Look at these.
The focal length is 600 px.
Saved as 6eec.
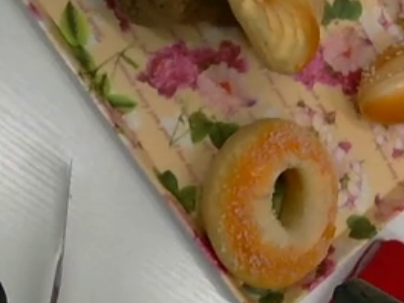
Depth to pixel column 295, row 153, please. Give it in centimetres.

34.2 cm

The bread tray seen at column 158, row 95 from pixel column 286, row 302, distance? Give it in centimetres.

14.7 cm

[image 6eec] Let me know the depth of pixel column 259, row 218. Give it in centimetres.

33.5 cm

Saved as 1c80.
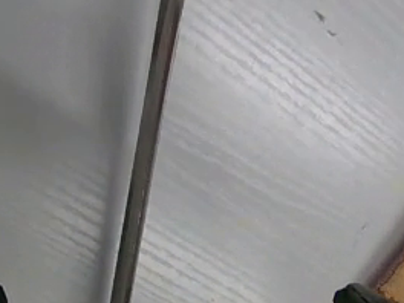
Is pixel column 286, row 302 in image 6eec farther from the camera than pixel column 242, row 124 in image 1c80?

yes

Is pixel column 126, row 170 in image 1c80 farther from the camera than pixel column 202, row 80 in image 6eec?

no

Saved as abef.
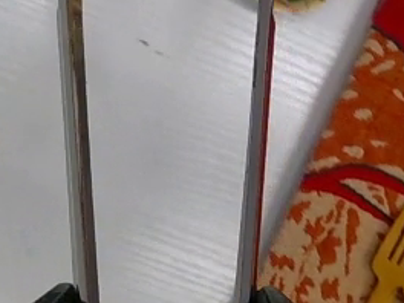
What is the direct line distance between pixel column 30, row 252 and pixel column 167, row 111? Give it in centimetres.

9.2 cm

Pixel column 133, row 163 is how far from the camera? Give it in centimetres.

28.1 cm

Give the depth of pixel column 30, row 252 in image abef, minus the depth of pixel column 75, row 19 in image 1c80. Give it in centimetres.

8.4 cm

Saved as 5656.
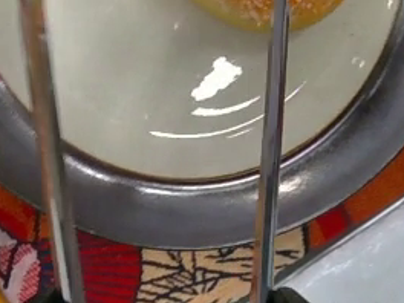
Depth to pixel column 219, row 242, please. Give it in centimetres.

24.0 cm

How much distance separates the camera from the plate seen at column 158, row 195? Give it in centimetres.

23.6 cm

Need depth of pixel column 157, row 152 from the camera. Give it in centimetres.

24.4 cm

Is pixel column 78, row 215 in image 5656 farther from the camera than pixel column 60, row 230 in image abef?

no

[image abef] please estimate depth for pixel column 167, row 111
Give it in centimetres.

28.0 cm

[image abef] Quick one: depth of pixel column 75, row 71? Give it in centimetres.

26.6 cm

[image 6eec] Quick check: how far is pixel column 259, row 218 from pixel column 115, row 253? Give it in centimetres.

8.6 cm

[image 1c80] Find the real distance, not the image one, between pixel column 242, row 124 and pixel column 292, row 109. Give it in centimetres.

2.0 cm

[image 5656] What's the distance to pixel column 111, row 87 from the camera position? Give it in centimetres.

23.9 cm

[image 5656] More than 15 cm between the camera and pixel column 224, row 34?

yes

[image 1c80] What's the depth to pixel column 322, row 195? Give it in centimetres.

24.0 cm

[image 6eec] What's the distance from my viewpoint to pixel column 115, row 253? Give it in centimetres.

34.4 cm

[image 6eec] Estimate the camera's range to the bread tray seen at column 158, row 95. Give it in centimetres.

35.9 cm

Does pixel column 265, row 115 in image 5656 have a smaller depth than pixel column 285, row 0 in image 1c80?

no

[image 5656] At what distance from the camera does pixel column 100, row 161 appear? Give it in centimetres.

23.5 cm

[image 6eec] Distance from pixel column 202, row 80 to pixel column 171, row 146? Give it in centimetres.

4.4 cm

